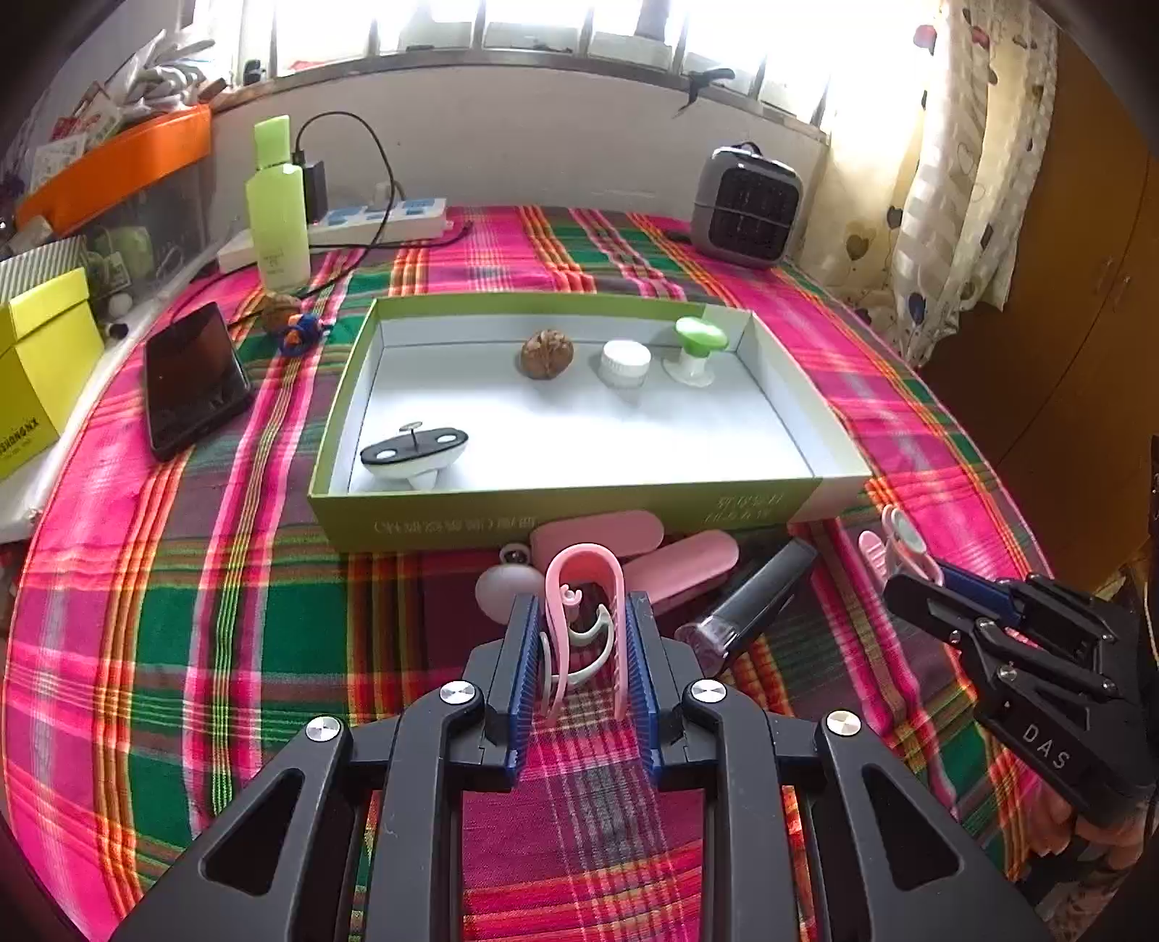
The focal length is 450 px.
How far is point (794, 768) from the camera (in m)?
0.063
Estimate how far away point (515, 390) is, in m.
0.232
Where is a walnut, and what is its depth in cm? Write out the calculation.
Location: (546, 353)
Edges: (526, 375), (565, 335)
Span in the image = √((565 - 526)² + (375 - 335)²) = 56 px
Real span ≈ 3.0 cm
Depth = focal length · real span / span in the image = 450 · 3.0 / 56 = 24.1 cm
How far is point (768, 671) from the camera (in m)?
0.154
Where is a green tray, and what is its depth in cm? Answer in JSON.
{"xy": [550, 511], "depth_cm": 15.7}
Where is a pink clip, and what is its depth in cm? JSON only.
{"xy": [583, 624], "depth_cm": 11.8}
